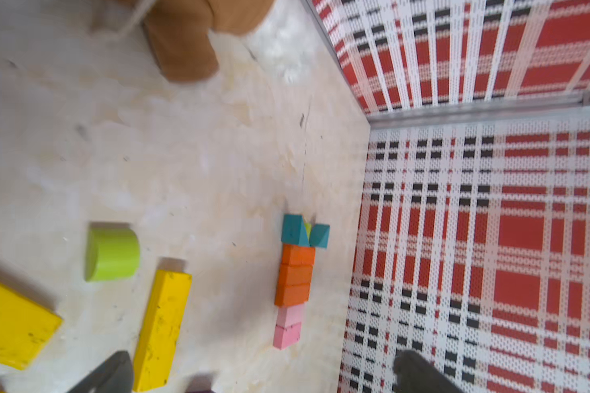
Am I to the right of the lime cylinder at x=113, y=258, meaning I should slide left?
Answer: yes
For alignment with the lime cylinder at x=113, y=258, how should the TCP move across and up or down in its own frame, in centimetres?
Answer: 10.2 centimetres to the left / 2.1 centimetres down
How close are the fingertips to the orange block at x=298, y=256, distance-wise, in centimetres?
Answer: roughly 32.5 centimetres
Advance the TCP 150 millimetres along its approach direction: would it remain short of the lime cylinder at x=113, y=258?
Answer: no
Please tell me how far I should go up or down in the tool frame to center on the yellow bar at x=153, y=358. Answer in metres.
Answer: 0.109 metres down
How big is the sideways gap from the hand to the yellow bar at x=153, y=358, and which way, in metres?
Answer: 0.089 metres to the left
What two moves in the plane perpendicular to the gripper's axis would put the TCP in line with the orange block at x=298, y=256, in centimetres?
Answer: 5.4 centimetres to the right / 15.5 centimetres down
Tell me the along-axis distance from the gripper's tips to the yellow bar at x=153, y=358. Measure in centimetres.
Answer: roughly 8.3 centimetres
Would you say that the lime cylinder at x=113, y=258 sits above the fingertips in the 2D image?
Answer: yes
